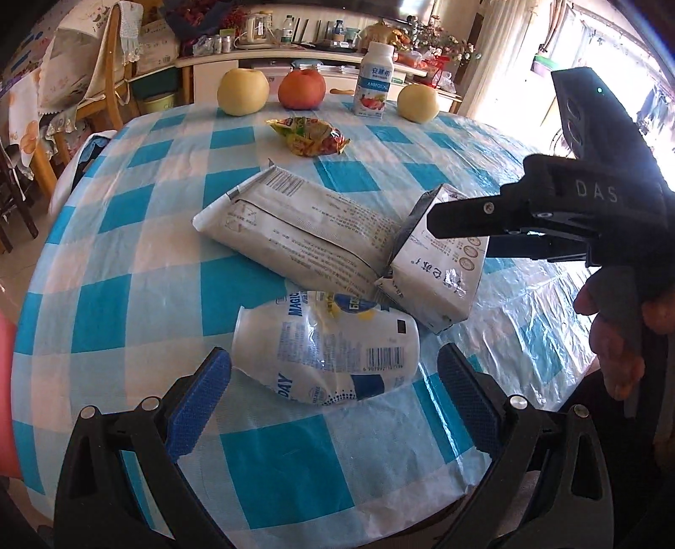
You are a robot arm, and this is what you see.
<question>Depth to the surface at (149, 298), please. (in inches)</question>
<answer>5.5 inches</answer>
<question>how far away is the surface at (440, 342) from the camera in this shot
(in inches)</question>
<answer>6.2 inches</answer>
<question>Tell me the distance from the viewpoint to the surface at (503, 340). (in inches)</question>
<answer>6.4 inches</answer>
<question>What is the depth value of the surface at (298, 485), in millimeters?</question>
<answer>97 millimeters</answer>
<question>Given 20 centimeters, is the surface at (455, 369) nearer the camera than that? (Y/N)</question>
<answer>Y</answer>
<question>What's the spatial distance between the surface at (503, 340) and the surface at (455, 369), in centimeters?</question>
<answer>11.1 centimeters</answer>
